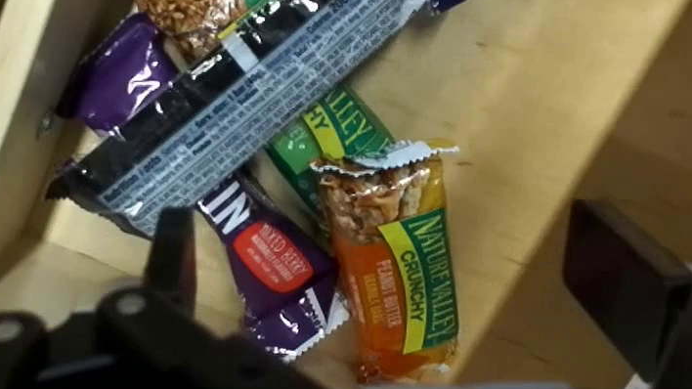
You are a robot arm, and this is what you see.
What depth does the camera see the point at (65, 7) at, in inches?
That's 7.5 inches.
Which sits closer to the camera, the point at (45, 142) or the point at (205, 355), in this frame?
The point at (205, 355) is in front.
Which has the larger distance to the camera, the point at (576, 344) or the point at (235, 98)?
The point at (576, 344) is the farther one.
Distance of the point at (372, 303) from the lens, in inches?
10.7 inches from the camera.
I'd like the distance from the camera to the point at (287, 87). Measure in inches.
Its depth is about 9.5 inches.
